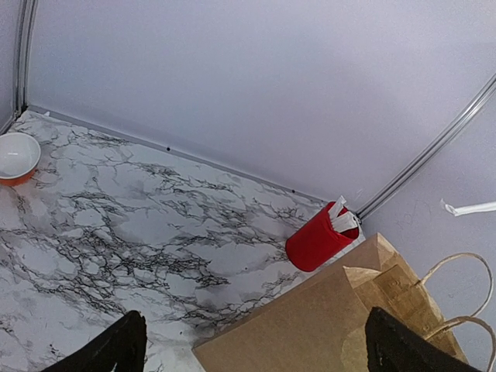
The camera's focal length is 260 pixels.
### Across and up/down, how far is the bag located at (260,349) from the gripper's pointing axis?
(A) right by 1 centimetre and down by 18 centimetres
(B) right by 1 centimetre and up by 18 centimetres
A

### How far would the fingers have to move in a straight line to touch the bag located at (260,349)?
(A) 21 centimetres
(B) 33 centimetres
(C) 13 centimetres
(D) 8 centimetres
A

